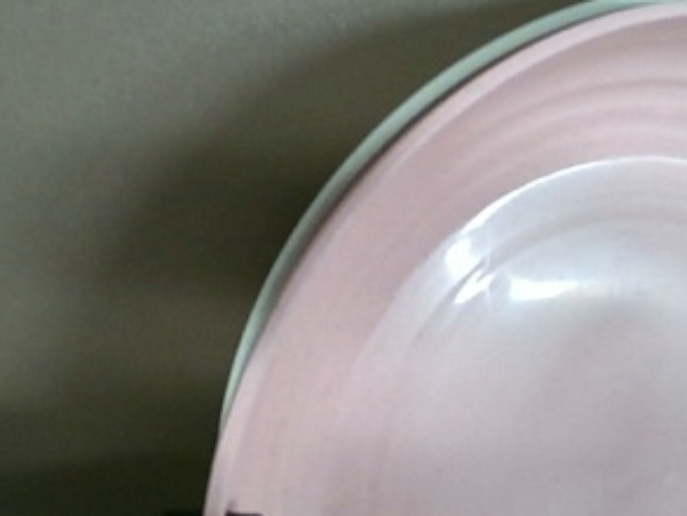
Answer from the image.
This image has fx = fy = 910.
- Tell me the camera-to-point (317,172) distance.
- approximately 19.4 cm
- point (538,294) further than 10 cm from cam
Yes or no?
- yes
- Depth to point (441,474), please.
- approximately 19.7 cm
